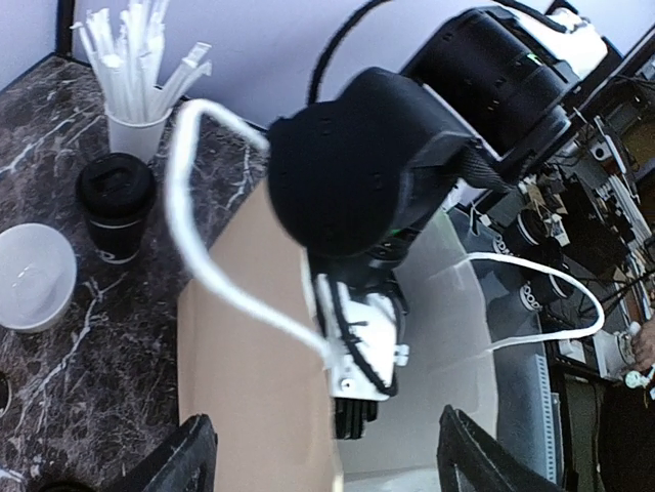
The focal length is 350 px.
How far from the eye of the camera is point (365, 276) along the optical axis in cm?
21.2

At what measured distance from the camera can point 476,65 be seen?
0.478 feet

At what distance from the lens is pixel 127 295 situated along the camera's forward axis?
0.365m

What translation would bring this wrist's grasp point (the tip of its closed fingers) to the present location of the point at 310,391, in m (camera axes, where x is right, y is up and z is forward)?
(-0.006, -0.002, 0.037)

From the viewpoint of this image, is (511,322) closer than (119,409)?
No

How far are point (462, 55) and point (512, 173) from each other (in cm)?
6.4

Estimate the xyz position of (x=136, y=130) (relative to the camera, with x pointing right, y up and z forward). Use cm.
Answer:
(-22.0, 14.1, 36.9)

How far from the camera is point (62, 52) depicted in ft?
1.750

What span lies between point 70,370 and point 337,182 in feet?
1.156

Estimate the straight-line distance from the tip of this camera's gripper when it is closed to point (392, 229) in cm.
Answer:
7.0

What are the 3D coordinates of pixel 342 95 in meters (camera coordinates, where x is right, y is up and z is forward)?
(0.008, 0.053, 0.116)

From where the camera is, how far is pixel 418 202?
0.485ft

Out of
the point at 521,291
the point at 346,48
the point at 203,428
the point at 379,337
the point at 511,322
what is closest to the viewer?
the point at 203,428

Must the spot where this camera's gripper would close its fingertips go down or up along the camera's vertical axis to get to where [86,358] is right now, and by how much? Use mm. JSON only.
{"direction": "down", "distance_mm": 65}

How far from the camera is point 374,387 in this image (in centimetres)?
18.4

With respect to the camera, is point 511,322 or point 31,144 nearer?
point 31,144

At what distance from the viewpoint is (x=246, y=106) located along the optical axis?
65.9 centimetres

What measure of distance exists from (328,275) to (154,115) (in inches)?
12.06

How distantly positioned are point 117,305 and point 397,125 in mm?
370

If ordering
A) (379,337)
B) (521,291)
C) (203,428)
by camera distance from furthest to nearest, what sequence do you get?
(521,291), (379,337), (203,428)

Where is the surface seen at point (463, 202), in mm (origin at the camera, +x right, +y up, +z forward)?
(348, 109, 797)

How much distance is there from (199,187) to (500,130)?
43.5 cm

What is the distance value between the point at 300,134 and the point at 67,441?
36.4cm

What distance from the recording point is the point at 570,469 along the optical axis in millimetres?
512

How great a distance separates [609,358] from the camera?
0.719 metres

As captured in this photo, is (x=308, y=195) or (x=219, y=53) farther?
(x=219, y=53)

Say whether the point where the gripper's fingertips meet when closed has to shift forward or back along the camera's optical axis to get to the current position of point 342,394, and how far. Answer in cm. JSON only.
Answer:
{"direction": "forward", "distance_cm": 8.4}
